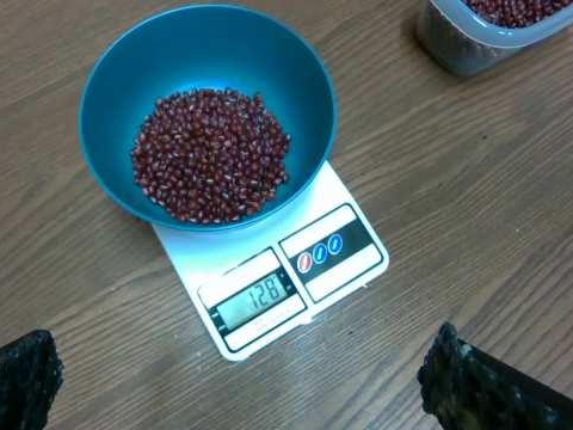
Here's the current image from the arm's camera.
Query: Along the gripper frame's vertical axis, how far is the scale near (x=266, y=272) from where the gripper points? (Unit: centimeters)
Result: In gripper coordinates, the vertical correction needed to align with the scale near (x=266, y=272) is 10.1 centimeters down.
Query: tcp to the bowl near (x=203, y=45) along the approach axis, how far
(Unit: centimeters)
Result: Still 25.9 centimeters.
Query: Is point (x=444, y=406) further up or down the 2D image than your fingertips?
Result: Point (x=444, y=406) is further down in the 2D image.
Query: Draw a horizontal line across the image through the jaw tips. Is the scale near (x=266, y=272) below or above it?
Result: In the image, the scale near (x=266, y=272) is above the jaw tips.
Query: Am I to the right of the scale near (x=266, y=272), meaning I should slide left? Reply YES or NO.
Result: NO
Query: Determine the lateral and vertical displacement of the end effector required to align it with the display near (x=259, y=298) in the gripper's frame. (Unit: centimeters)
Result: Move the gripper 0.9 centimeters to the right and 11.6 centimeters down.
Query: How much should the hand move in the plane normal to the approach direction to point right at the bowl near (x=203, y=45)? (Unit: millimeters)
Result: To center the bowl near (x=203, y=45) on the tool axis, the gripper moves 35 millimeters to the left and 58 millimeters up.
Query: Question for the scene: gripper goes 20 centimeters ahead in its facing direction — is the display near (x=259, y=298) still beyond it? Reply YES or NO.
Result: NO
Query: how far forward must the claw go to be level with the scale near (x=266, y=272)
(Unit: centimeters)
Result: The scale near (x=266, y=272): 18.1 centimeters.
